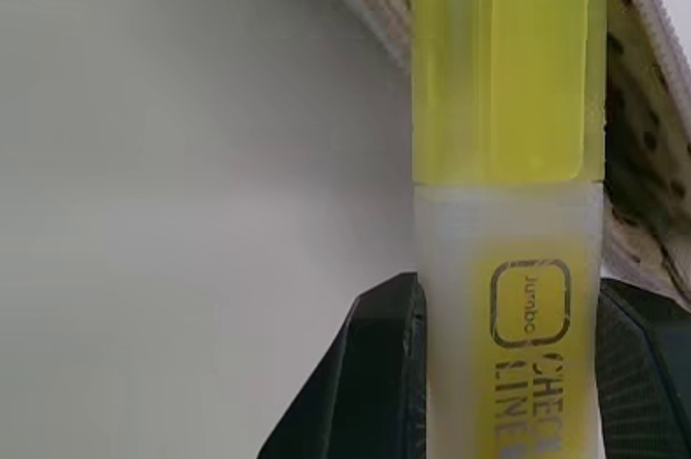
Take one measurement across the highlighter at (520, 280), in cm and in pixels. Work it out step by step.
Actual size ≈ 2.4 cm
Edge pixels: (418, 280), (598, 280)
Apparent size = 598 - 418 = 180 px
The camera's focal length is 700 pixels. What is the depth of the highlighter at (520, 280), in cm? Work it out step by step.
Distance = focal length × actual size / apparent size = 700 × 2.4 / 180 = 9.3 cm
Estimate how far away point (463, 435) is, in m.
0.092
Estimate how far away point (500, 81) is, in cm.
8.7
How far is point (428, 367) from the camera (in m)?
0.091
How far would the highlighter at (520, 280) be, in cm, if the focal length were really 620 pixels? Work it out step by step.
Distance = focal length × actual size / apparent size = 620 × 2.4 / 180 = 8.3 cm
